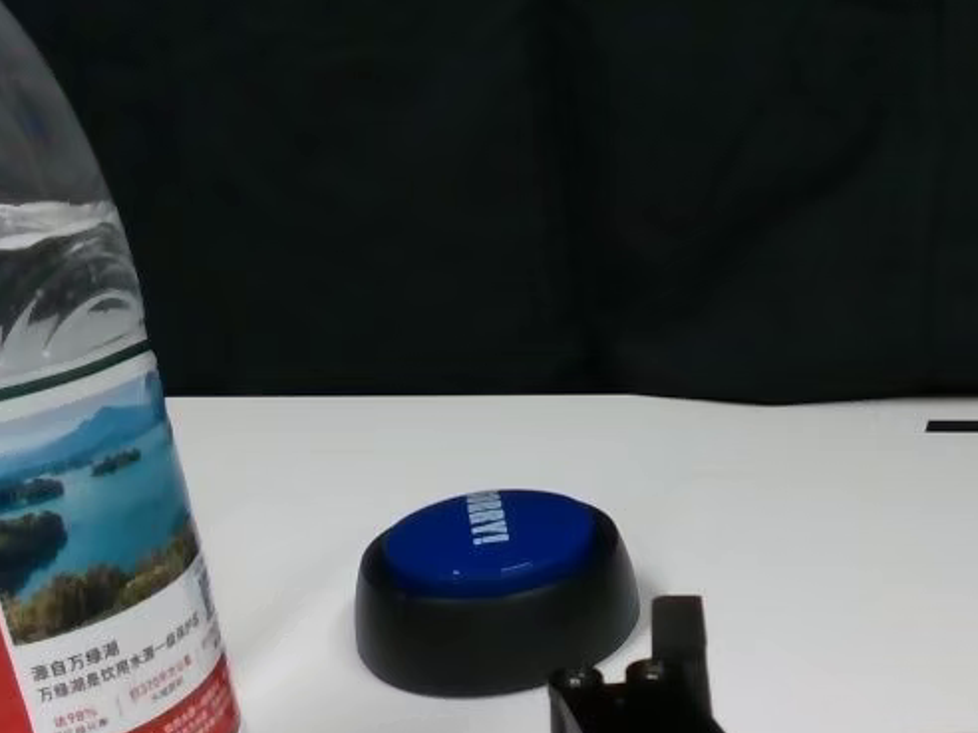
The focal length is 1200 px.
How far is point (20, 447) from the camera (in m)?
0.21
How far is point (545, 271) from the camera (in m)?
0.60
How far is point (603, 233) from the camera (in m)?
0.58
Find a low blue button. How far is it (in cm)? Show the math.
Position in the image: (501, 543)
Edges: (382, 544), (591, 544)
Size in the image = 591 - 382 = 209 px
Physical size: about 6.4 cm
Depth = focal length * physical size / size in the image = 1200 * 6.4 / 209 = 36.7 cm
